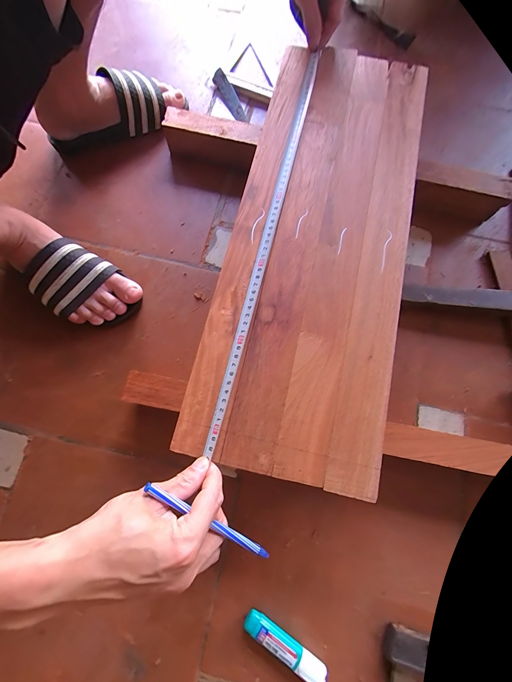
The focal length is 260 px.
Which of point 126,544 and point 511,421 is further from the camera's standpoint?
point 511,421

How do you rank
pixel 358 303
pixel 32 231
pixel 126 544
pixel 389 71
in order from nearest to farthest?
pixel 126 544
pixel 358 303
pixel 32 231
pixel 389 71

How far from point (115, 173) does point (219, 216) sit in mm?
221

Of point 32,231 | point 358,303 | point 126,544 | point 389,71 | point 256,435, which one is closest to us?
point 126,544

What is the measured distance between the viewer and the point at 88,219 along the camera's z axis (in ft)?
1.511

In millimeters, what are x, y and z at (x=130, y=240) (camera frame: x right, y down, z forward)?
(-214, -171, 449)

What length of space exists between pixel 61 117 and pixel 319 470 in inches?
24.65

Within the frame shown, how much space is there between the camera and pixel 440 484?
35.4 cm

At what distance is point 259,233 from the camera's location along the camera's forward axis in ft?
1.092

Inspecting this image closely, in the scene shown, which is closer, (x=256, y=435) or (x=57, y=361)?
(x=256, y=435)

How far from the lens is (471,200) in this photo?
42.7 centimetres

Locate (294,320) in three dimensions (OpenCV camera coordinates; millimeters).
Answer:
(45, -23, 305)

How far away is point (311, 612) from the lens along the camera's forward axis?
1.075 feet

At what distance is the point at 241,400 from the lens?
0.287m

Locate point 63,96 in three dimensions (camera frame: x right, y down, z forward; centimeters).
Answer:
(-28.1, -35.8, 38.4)

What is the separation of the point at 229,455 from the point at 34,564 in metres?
0.157

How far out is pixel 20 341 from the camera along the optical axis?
16.20 inches

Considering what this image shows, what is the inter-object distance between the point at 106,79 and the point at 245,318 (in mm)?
468

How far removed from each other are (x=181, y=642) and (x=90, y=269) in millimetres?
495

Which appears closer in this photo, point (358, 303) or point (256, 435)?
point (256, 435)

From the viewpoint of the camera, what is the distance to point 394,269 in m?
0.321

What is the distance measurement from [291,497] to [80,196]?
23.97 inches

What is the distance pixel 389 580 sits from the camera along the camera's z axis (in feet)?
1.097
